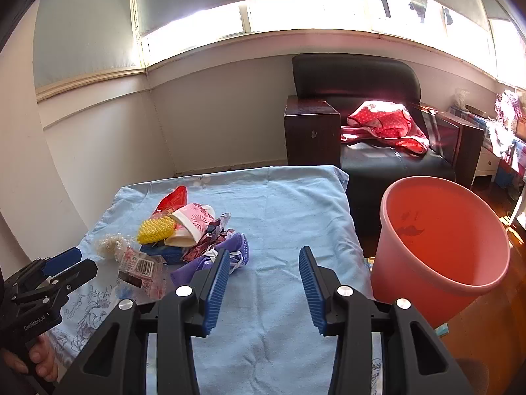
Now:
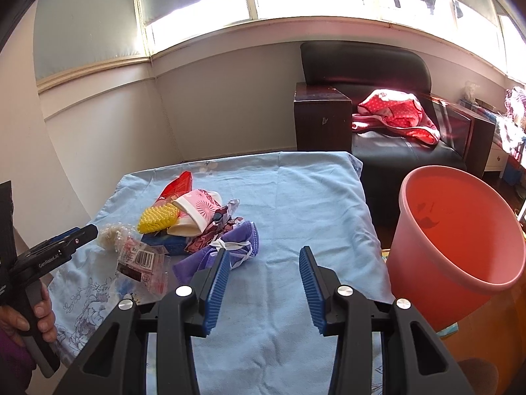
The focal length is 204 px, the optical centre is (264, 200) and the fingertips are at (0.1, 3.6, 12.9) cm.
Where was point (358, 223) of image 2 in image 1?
[341, 234]
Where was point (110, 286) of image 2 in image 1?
[111, 293]
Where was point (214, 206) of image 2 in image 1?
[207, 219]
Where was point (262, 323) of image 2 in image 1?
[252, 325]
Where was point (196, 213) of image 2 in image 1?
[191, 225]
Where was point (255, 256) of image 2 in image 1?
[245, 265]
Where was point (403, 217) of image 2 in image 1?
[384, 228]
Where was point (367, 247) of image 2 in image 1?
[349, 255]
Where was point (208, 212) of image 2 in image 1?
[202, 224]
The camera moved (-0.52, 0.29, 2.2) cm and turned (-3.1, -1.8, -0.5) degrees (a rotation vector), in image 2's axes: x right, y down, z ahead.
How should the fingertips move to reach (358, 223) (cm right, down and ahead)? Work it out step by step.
In image 1: (341, 234)
Lens distortion: too large to triangulate
Depth ≈ 21.9 cm
Right of the camera ≈ 11.0 cm
Down from the camera ≈ 2.8 cm
Offset = (right, down, depth) - fingertips = (11.0, 2.8, 21.9) - (0.1, 3.6, 12.9) = (10.9, -0.8, 9.0) cm
Between the fingers? no
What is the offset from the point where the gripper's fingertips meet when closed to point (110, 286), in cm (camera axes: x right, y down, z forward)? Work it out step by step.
In image 1: (111, 293)
Lens distortion: too large to triangulate
Depth ≈ 20.0 cm
Right of the camera ≈ -20.9 cm
Down from the camera ≈ 11.8 cm
Offset = (right, down, depth) - fingertips = (-20.9, 11.8, 20.0) - (0.1, 3.6, 12.9) = (-21.0, 8.2, 7.1) cm
Between the fingers? no
